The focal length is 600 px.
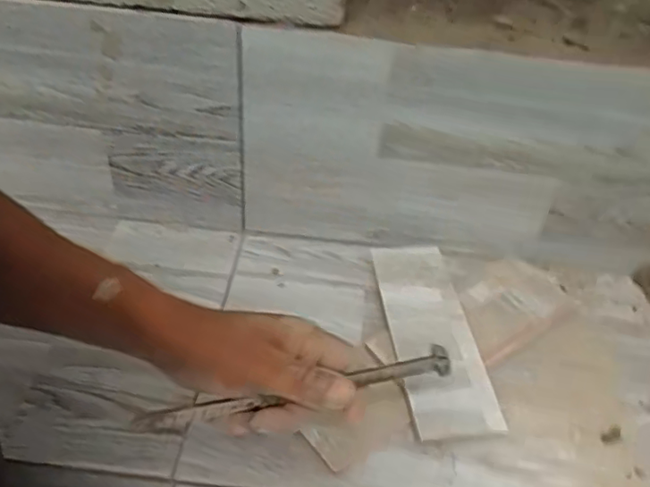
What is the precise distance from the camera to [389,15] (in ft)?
1.825

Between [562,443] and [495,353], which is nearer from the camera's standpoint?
[562,443]

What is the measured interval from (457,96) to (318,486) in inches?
12.19

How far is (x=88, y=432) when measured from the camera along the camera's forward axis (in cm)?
41.6

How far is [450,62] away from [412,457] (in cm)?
29.1

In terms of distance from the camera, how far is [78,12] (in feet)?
1.488

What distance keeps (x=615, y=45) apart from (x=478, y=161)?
0.180 metres

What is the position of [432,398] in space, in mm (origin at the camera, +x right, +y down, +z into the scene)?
(78, 114, 431)

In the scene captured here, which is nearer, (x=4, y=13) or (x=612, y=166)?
(x=4, y=13)

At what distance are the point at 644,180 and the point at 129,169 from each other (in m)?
0.452

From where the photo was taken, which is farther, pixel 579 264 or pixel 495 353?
pixel 579 264

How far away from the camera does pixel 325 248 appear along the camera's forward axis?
1.906ft

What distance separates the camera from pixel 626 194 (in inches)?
20.68

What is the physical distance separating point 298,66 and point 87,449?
0.318 metres

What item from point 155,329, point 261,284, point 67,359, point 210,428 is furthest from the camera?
point 261,284

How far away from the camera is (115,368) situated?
461mm

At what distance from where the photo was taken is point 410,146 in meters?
0.513

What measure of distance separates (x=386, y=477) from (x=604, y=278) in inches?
12.28

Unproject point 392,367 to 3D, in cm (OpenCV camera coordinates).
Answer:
(4.1, 7.5, 35.9)

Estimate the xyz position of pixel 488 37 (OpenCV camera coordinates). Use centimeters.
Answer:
(14.7, -18.4, 55.0)

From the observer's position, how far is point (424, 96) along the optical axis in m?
0.479

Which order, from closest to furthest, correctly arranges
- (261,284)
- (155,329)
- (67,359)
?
(155,329) < (67,359) < (261,284)

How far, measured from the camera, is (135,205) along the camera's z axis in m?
0.577
